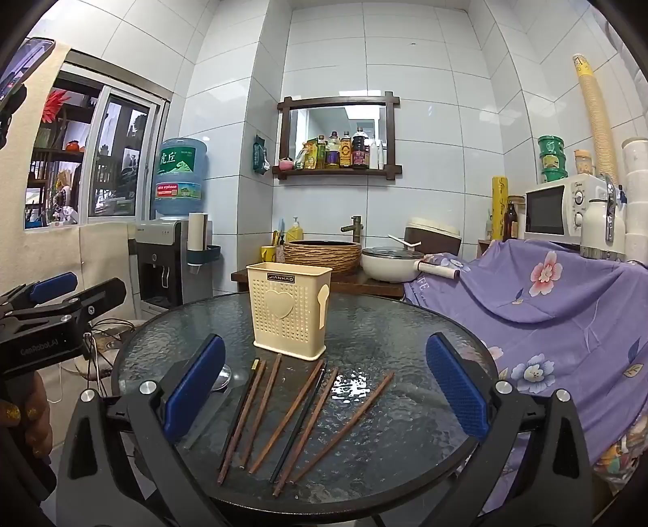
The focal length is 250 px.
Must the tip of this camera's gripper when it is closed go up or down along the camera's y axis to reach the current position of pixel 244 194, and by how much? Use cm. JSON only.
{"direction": "up", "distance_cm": 38.0}

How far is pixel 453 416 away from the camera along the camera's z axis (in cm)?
24.7

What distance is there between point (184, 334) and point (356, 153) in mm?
1200

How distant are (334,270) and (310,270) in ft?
2.134

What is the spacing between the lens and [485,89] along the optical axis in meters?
1.103

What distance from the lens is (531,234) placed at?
81.0 centimetres

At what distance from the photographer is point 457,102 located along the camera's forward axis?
3.870 ft

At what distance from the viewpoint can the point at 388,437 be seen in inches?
8.98

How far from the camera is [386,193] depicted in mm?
1379

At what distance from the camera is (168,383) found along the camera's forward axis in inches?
2.78

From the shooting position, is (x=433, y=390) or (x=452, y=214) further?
(x=452, y=214)

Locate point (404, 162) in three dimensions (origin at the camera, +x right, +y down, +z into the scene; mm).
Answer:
(476, -580, 1329)

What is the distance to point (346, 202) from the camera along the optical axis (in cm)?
143.7

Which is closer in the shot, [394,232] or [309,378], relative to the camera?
[309,378]

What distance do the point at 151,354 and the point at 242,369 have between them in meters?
0.187

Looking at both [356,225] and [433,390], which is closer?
[433,390]

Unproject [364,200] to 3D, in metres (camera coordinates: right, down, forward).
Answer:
(0.237, -0.355, 1.414)

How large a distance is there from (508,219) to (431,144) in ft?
2.102

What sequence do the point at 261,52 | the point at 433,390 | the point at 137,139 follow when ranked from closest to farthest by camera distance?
the point at 433,390, the point at 137,139, the point at 261,52

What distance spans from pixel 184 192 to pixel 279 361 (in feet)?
3.219

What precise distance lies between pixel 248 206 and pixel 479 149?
55.62 inches

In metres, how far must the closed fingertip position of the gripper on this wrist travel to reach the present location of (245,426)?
0.212

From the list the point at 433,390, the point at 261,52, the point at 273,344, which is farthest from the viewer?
the point at 261,52

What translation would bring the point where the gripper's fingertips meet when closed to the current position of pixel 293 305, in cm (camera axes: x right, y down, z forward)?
(-5.1, 3.6, 27.7)

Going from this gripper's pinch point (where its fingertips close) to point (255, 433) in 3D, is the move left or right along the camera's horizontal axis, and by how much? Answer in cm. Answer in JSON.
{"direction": "left", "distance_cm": 7.9}

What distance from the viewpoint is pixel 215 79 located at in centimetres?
110.2

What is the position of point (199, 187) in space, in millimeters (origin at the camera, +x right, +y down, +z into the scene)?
(-621, -371, 1098)
